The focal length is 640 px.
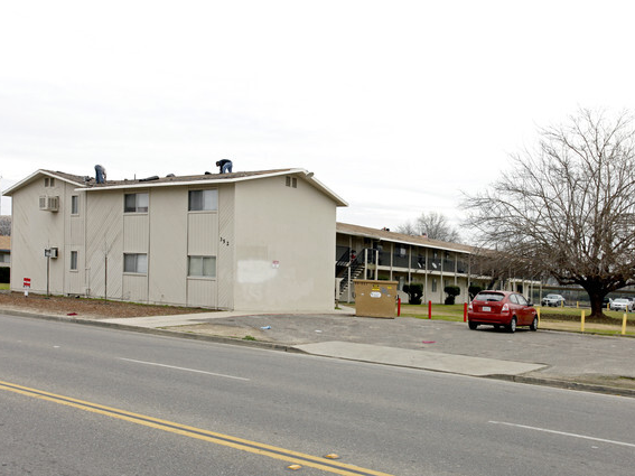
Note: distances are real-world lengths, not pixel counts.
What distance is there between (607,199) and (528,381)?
25679 millimetres

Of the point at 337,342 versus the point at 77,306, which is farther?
the point at 77,306

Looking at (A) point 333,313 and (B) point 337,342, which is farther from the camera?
(A) point 333,313

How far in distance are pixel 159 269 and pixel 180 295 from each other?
5.89 ft

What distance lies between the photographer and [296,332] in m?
19.8

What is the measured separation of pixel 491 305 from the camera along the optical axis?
22.6 metres

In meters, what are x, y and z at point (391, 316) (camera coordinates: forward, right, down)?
(26.96, 3.11, 3.30)

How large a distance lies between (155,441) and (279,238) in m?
22.8

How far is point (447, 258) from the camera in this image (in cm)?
5864

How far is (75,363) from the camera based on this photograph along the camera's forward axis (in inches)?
450

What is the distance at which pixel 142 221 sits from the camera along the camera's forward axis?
30.2 m

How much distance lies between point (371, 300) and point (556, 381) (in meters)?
15.2

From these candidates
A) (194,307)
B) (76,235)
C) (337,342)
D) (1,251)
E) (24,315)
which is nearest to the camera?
(337,342)

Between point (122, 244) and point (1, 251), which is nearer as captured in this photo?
point (122, 244)

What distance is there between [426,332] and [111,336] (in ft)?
32.6

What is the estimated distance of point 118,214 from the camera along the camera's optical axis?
31304 millimetres

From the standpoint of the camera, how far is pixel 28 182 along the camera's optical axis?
3651 cm

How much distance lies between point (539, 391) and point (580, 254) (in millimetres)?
26393

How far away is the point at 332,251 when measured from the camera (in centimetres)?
3255

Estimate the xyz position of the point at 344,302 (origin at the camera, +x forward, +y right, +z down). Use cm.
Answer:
(4469, 188, 453)

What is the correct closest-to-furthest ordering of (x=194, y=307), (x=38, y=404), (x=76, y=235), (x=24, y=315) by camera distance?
(x=38, y=404) < (x=24, y=315) < (x=194, y=307) < (x=76, y=235)

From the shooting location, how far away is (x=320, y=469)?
223 inches

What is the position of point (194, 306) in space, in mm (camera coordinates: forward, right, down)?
(27884, -5325, 2956)
